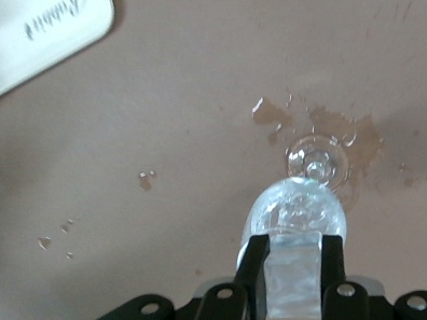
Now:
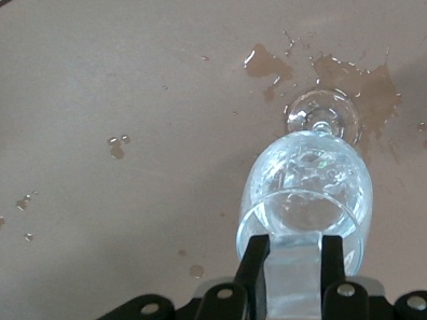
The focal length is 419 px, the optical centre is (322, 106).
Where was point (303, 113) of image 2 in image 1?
[302, 154]
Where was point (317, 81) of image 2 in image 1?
[312, 128]
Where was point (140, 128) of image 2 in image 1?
[165, 165]
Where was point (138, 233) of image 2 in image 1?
[161, 254]
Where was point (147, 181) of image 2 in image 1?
[170, 210]
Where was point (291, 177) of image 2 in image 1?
[284, 213]
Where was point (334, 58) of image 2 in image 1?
[327, 109]
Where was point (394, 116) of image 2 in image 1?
[378, 158]
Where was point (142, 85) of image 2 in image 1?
[168, 130]
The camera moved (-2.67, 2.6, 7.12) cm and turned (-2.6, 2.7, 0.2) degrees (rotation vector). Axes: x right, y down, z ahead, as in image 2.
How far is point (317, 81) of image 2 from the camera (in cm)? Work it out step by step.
Match in image 1: (312, 128)
Lens distortion: small
Corrected for the turn = (312, 128) rotated by (2.6, -2.7, -0.2) degrees = (292, 109)
Parallax in y = 109 - 81 = 28 px
Pixels from centre = 109 - 106 = 3 px
Depth = (focal length * move down - pixels from centre * move ahead) / parallax = (419 * 2.6 - 3 * 7.12) / 28 = (1089.4 - 21.36) / 28 = 1068.04 / 28 = 38.1 cm
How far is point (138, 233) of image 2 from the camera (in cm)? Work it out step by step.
Match in image 1: (161, 254)
Lens distortion: small
Corrected for the turn = (161, 254) rotated by (2.6, -2.7, -0.2) degrees = (141, 236)
Parallax in x = 141 - 138 = 3 px, too small to triangulate
Estimated depth ≈ 44.0 cm
